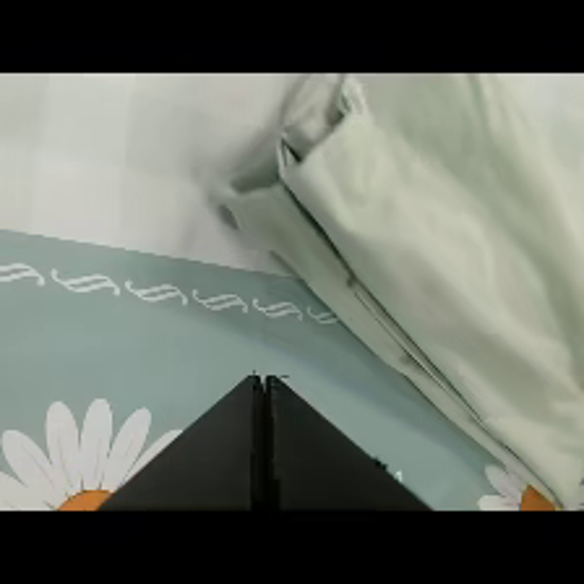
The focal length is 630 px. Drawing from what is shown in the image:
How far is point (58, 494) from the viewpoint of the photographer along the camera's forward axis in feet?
0.91

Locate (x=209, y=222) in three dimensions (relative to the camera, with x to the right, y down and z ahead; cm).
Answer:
(-3.2, -4.1, 32.3)

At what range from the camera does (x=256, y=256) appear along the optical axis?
1.101 ft

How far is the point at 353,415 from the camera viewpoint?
14.22 inches

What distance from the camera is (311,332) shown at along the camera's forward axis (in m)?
0.35

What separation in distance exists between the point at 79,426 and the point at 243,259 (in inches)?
4.61

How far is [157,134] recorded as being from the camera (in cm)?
31.1

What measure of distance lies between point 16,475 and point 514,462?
12.36 inches

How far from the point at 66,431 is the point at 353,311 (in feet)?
0.55

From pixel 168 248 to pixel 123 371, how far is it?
0.06m

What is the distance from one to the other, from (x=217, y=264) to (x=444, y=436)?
0.614ft

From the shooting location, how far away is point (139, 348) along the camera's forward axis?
0.30 m

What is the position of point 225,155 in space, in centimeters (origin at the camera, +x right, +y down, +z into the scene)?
(-2.5, -7.7, 32.9)

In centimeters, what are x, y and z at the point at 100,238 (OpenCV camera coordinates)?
(-8.1, -3.0, 29.4)

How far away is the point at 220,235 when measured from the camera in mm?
325

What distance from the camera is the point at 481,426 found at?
404mm

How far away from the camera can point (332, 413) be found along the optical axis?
35.4 centimetres

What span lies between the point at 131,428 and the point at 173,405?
0.02 m
